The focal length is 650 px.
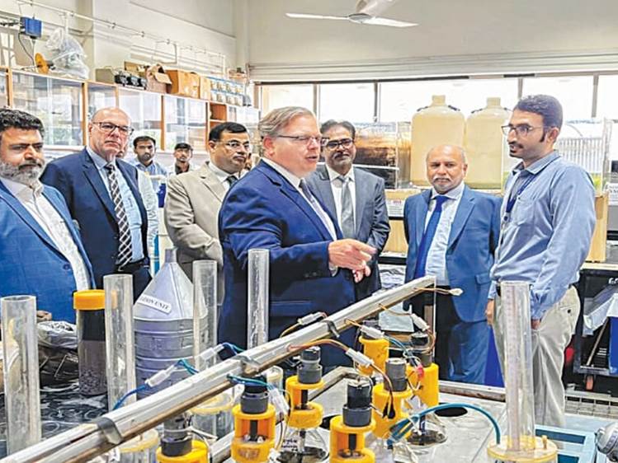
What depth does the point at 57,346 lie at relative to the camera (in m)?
1.33

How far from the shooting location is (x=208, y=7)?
8557 millimetres

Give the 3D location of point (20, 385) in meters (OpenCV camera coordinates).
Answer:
(-0.36, 0.19, 0.81)

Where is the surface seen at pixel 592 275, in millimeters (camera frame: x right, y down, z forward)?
(1497, 233, 3442)

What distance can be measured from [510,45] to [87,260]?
678 cm

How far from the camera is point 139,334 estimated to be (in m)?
1.19

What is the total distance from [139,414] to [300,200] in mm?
1334

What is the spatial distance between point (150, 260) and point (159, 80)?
3.91 meters

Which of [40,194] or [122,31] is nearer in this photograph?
[40,194]

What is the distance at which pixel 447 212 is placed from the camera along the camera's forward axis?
288 cm

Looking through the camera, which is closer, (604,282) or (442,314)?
(442,314)

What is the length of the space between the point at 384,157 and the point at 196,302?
107 inches

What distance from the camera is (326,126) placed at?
3268 mm

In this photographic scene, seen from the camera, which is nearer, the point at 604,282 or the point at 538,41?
the point at 604,282

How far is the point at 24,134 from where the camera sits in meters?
2.20

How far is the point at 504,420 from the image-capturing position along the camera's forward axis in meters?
1.23

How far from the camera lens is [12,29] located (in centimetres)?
589

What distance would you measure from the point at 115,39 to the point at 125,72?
67 centimetres

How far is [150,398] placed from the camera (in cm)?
73

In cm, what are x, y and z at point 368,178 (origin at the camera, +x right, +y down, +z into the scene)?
(28, -25, 311)

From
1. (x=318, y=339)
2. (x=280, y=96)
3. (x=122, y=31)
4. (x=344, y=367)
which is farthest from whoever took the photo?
(x=280, y=96)

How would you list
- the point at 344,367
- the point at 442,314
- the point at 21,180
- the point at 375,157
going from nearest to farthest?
the point at 344,367 < the point at 21,180 < the point at 442,314 < the point at 375,157

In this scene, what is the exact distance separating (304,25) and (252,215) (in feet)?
23.9
